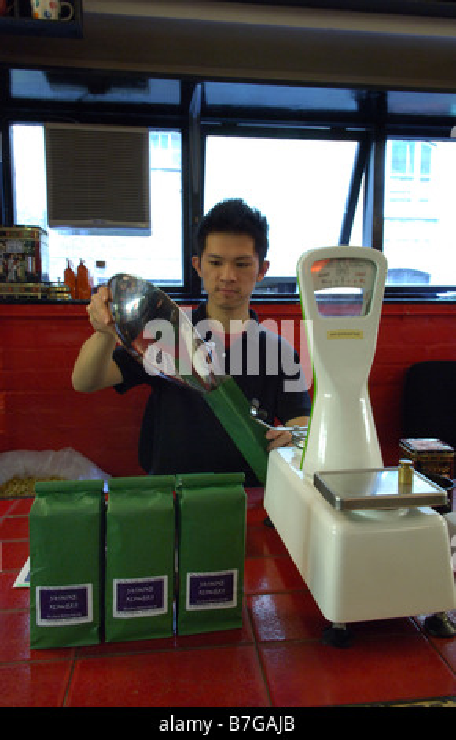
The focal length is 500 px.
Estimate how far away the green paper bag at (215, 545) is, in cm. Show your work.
Edges: (210, 474), (212, 632)
True size ~ 19.1 cm
Apparent size = sqrt((212 - 210)**2 + (632 - 474)**2) = 158 px
Depth = focal length * true size / apparent size = 500 * 19.1 / 158 = 60.4 cm
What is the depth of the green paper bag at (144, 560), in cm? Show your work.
Edges: (140, 477), (140, 640)
True size ~ 19.0 cm
Apparent size = 640 - 477 = 163 px
Depth = focal length * true size / apparent size = 500 * 19.0 / 163 = 58.3 cm
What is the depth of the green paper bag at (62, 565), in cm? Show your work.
Edges: (66, 482), (66, 647)
True size ~ 19.1 cm
Apparent size = 647 - 482 = 165 px
Depth = focal length * true size / apparent size = 500 * 19.1 / 165 = 57.9 cm
